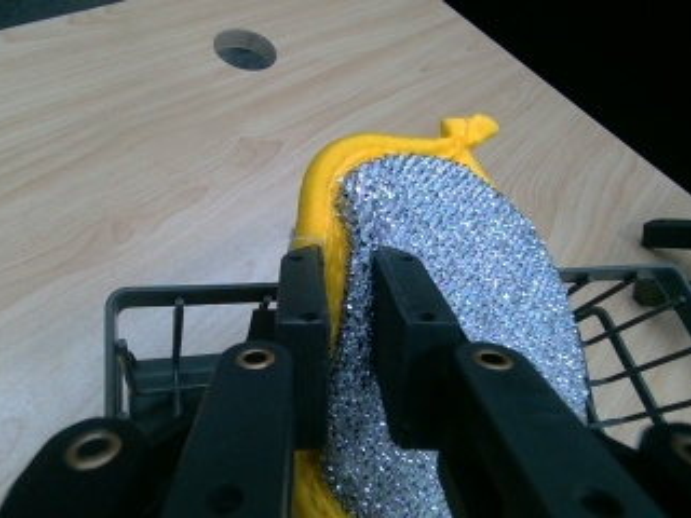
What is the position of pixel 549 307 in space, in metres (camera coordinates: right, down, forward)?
(0.055, 0.013, 0.134)

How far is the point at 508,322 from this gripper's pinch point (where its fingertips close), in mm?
45

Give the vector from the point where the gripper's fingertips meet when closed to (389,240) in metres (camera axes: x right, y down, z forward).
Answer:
(0.012, -0.012, 0.003)

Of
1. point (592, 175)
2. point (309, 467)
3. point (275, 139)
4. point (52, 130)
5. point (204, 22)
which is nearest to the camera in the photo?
point (309, 467)

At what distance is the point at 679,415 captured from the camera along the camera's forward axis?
0.32 metres

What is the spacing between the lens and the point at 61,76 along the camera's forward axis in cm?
28.9

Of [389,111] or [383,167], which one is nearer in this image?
[383,167]

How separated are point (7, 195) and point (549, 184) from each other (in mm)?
382

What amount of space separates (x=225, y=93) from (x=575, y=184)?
0.956 feet

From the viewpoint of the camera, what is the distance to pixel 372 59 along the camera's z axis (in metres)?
0.41

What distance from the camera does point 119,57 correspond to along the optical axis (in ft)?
1.03

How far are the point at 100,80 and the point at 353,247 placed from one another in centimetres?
27.4

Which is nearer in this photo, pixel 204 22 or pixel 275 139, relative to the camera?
pixel 275 139

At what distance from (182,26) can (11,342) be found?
0.27 meters

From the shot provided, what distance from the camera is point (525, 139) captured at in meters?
0.42

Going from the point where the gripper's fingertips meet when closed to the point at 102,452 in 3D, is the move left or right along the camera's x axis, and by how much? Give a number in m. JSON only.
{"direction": "left", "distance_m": 0.028}

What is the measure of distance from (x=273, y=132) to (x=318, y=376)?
0.903 feet

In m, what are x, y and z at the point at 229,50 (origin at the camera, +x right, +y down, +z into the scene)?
(-0.090, -0.162, 0.355)

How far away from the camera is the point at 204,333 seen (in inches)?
9.37

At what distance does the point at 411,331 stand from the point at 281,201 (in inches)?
9.07

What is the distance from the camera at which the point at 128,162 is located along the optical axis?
273mm

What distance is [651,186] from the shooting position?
0.44 meters

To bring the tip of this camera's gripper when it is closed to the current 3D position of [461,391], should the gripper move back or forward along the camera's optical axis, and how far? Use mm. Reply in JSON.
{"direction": "back", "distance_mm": 43}

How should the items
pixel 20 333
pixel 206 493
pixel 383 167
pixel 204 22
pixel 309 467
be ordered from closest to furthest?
pixel 206 493, pixel 309 467, pixel 383 167, pixel 20 333, pixel 204 22

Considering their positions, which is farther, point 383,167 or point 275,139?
point 275,139

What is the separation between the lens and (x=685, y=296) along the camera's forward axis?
213mm

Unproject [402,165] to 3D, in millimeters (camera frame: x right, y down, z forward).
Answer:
(15, -26, 132)
